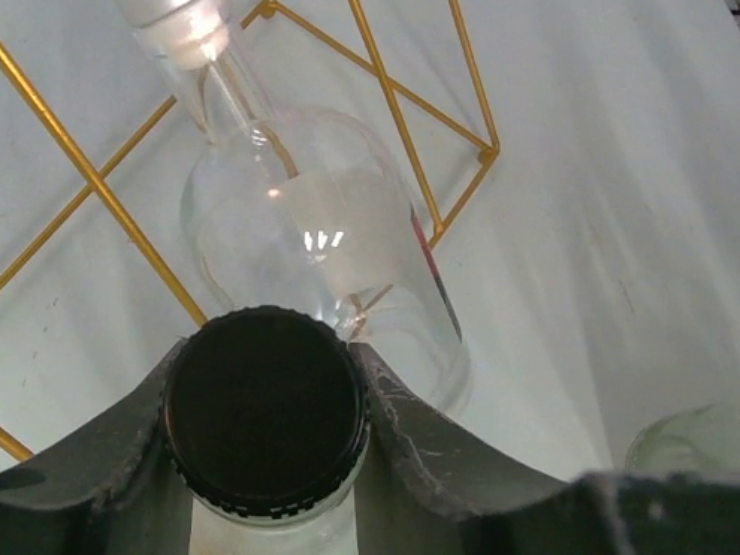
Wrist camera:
<question>Judging by depth only, is the spot at [112, 512] nearer to the viewer than the spot at [211, 135]?
A) Yes
B) No</question>
<answer>A)</answer>
<question>Does the gap between the lens and the spot at [576, 301] exceed 20 centimeters?
A) No
B) Yes</question>
<answer>B)</answer>
<question>the spot at [724, 213] further from lens than the spot at [226, 151]
A) No
B) Yes</question>
<answer>B)</answer>
<question>What is the depth value of the spot at [293, 157]?
A) 11.5 centimeters
B) 46.0 centimeters
C) 91.9 centimeters
D) 23.0 centimeters</question>
<answer>D)</answer>
<question>What's the depth of the spot at [600, 225] in this frame?
A) 8.5 centimeters
B) 27.5 centimeters
C) 15.3 centimeters
D) 49.5 centimeters</question>
<answer>D)</answer>
